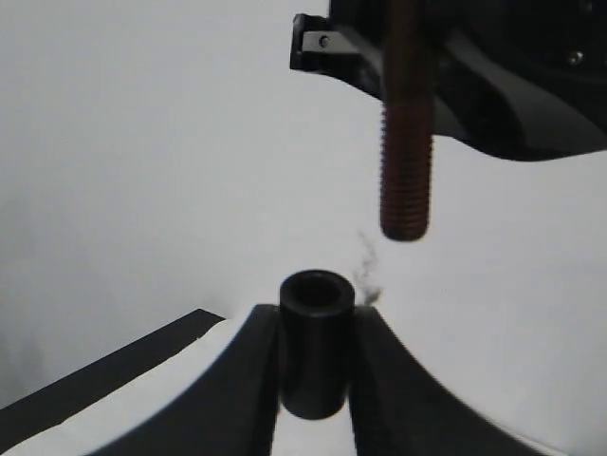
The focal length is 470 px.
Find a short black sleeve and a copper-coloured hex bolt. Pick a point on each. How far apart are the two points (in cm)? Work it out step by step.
Short black sleeve: at (315, 356), depth ≈ 10.5 cm
Copper-coloured hex bolt: at (407, 142), depth ≈ 8.8 cm
Difference in the image plane ≈ 4.9 cm
Depth difference = 10.5 - 8.8 = 1.7 cm
Total distance = √(difference in the image plane² + depth difference²) = √(4.9² + 1.7²) = 5.2 cm
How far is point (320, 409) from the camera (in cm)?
11.1
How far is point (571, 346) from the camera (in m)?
0.596
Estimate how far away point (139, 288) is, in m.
0.918
